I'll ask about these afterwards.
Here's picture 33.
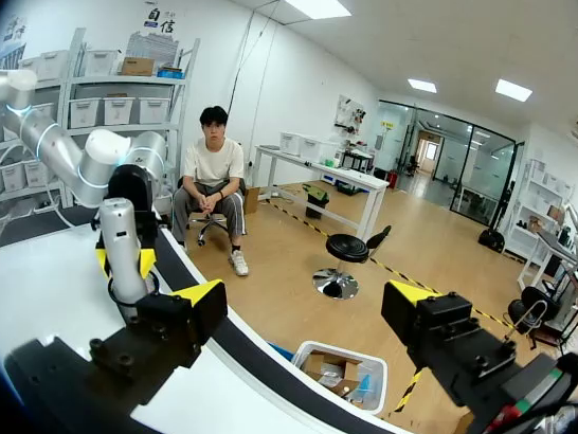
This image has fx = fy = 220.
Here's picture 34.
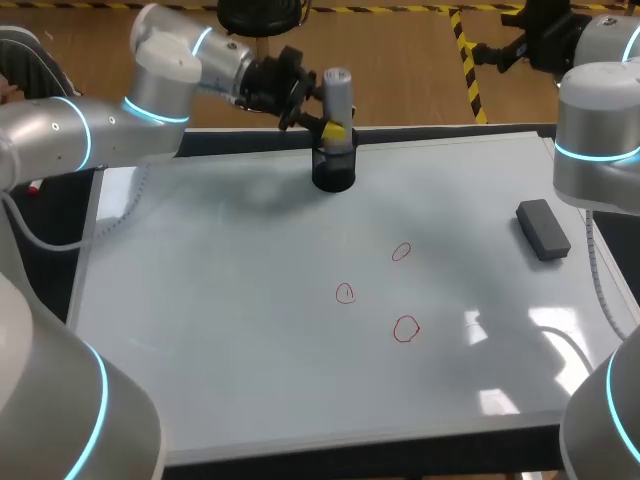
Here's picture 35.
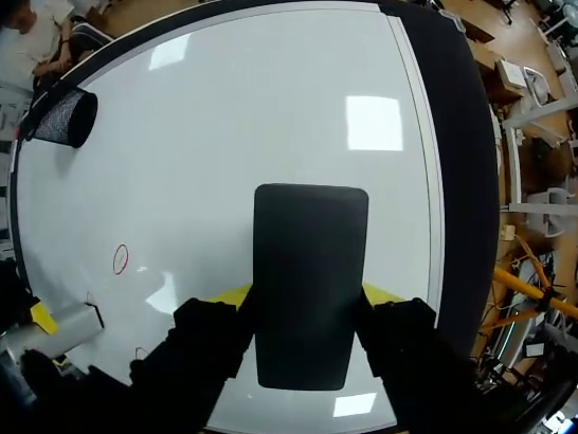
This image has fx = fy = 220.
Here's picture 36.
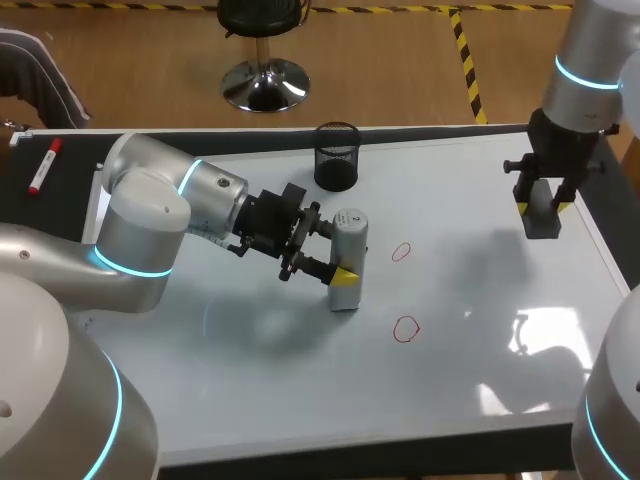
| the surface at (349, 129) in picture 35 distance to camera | 18 cm. |
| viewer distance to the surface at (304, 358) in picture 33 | 84 cm. |
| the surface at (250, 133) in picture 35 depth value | 18 cm. |
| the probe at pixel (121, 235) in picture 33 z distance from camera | 21 cm. |
